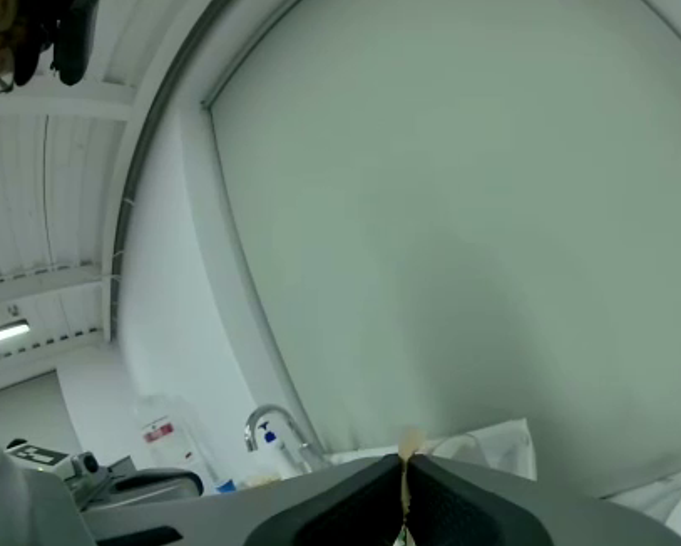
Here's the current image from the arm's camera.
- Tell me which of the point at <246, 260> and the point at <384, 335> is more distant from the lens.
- The point at <246, 260>
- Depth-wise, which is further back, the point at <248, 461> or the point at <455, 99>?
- The point at <248, 461>
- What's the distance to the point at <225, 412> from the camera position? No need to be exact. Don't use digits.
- Ninety-one centimetres
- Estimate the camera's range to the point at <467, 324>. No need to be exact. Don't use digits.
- Forty-nine centimetres
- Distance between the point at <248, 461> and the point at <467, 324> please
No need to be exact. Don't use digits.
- One hundred one centimetres
